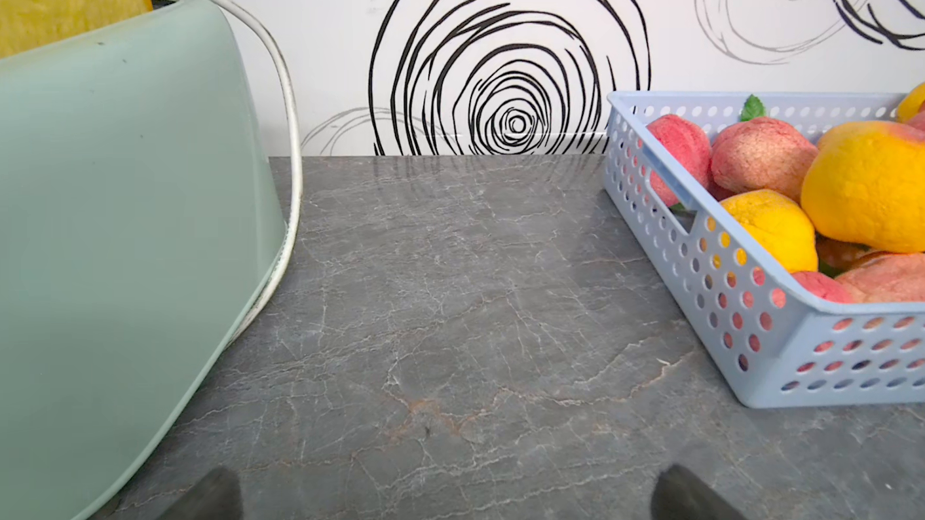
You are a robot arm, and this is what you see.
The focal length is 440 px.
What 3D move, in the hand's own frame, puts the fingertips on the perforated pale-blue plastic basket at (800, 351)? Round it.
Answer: Move the gripper 17 cm to the right, 5 cm down and 10 cm forward.
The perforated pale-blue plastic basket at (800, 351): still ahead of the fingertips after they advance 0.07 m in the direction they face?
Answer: Yes.
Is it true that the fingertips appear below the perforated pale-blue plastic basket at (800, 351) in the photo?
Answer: Yes.
